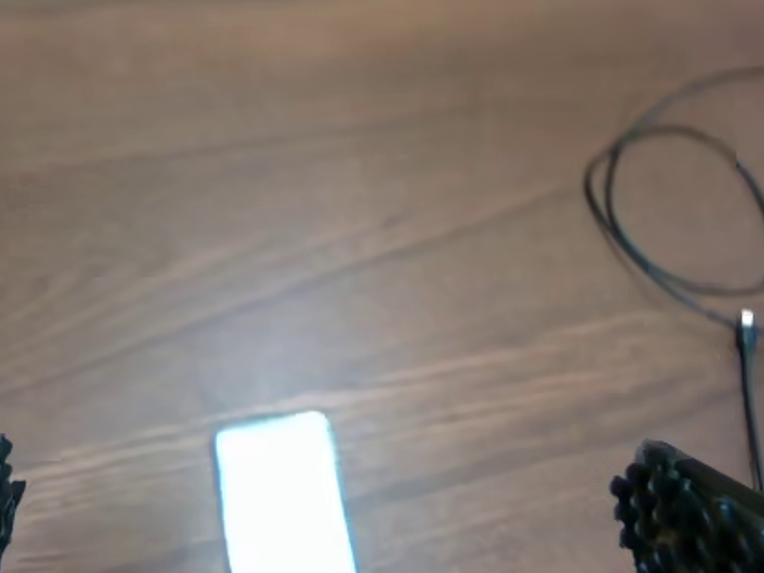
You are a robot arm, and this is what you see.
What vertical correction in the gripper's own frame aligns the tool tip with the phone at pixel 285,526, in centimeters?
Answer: Down by 23.6 cm.
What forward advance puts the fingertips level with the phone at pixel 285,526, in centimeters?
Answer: 18.9 cm.
